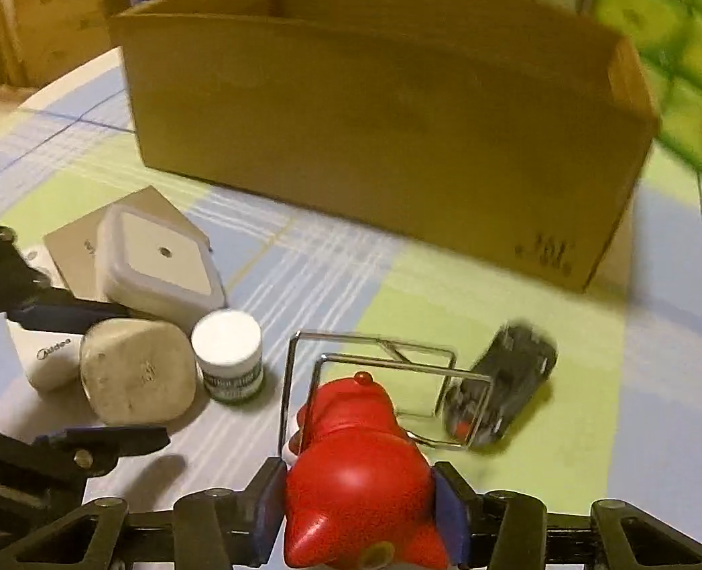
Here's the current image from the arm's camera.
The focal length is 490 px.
### please estimate depth for the plaid cloth located at (662, 324)
(Unit: cm) Return JSON.
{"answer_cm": 28.1}

### Camera-to-brown card located at (72, 251) range in cm? Return JSON.
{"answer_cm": 28.3}

### Tell me the distance from the viewpoint to the black toy car located at (501, 388). (Unit: cm) Return JSON.
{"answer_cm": 21.8}

### depth from camera for the open cardboard box located at (394, 123)
(Unit: cm) Return JSON.
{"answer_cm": 26.5}

### Given the spot at pixel (379, 471) and the spot at pixel (631, 169), return the one farther from the camera. Return JSON.
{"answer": "spot at pixel (631, 169)"}

### The spot at pixel (121, 112) is how far from the camera in cm? Return JSON.
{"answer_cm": 44.4}

### The spot at pixel (599, 78) is further than the spot at pixel (637, 123) by how much in cm? Return JSON.
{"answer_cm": 16.7}

